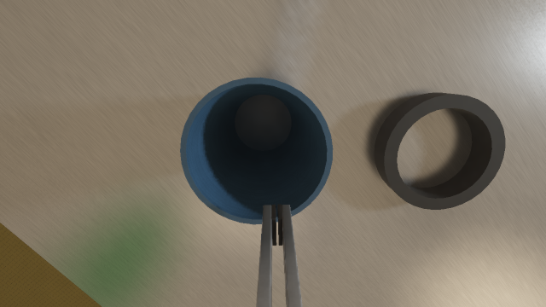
1. where's the cup from the tool tip, lateral vertical and depth
(Unit: millimetres)
left 17, then up 3, then forward 114
2. How far does the roll of tape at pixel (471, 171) lie from the point of view of this shot? (Unit: millimetres) Digits only.
248
3. What is the separation between the fingertips and the spot at pixel (523, 29)? (Unit: millimetres) Digits only.
253
4. Work out how much the end effector should move sideways and vertically to point at the spot at pixel (145, 264). (Unit: millimetres)
left 130, then down 117
5. What's the left-right, up-down, front-back correction to get the jaws on the spot at pixel (176, 49)? (Unit: millimetres)
left 81, then up 87, then forward 119
6. Determine the left-right offset of the roll of tape from the fingertips. (Unit: millimetres)
right 170
